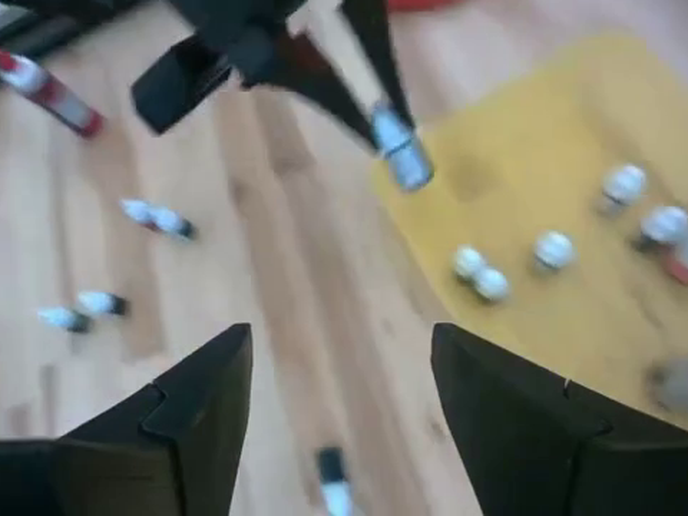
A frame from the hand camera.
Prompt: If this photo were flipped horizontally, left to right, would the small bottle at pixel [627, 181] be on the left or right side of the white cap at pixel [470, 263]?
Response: Left.

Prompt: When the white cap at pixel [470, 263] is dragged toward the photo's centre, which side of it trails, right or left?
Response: Right.

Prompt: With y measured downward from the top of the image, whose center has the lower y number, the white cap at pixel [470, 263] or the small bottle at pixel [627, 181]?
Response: The small bottle.

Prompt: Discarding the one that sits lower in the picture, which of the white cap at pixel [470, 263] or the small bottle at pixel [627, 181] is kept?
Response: The small bottle.

